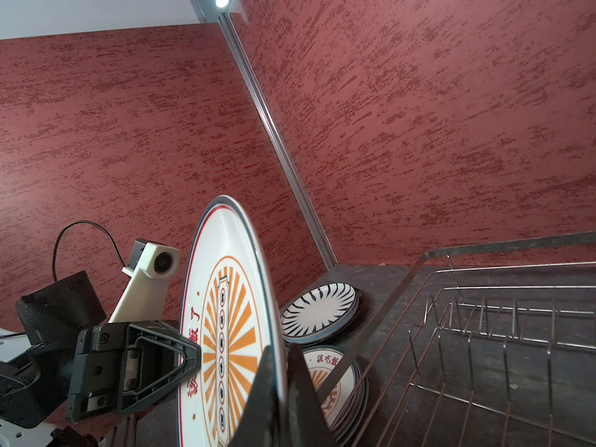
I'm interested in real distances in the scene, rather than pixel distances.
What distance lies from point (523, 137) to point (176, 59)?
915 mm

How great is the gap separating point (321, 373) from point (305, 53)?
72.1cm

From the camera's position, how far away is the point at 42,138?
1.894 feet

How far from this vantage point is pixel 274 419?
0.065 meters

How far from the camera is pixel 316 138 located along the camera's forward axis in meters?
0.793

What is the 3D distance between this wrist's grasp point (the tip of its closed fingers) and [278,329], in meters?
0.022

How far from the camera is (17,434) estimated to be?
1.004 ft

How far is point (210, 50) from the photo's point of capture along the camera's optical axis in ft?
2.769

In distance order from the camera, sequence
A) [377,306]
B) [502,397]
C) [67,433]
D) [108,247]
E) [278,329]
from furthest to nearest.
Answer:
1. [108,247]
2. [377,306]
3. [67,433]
4. [502,397]
5. [278,329]

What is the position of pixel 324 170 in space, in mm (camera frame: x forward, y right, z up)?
(832, 83, 163)

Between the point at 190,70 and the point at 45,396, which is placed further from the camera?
the point at 190,70

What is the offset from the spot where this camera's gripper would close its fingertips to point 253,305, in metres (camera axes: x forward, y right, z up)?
(0.027, -0.013, 0.011)

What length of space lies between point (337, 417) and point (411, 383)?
0.385 feet

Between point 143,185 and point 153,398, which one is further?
point 143,185

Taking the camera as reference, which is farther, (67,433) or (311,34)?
(311,34)

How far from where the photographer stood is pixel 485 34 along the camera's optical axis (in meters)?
0.418

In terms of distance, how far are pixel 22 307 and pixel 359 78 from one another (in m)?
0.694

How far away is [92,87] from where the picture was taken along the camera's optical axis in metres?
0.645

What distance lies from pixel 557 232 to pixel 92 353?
0.677 meters

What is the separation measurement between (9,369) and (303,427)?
383 mm

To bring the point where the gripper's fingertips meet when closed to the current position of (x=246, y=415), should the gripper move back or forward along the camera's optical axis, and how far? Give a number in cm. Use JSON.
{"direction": "back", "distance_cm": 3.0}

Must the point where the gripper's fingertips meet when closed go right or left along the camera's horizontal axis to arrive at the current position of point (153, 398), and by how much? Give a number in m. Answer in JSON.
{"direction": "left", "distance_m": 0.106}

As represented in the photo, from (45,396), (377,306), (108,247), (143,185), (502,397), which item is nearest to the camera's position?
(45,396)

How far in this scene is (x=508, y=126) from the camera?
0.449m

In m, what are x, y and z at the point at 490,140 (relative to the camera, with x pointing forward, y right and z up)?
(0.474, 0.342, 0.140)

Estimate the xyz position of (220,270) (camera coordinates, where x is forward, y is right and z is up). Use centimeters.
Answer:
(16.8, -5.3, -3.0)

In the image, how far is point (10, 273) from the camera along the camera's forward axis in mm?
524
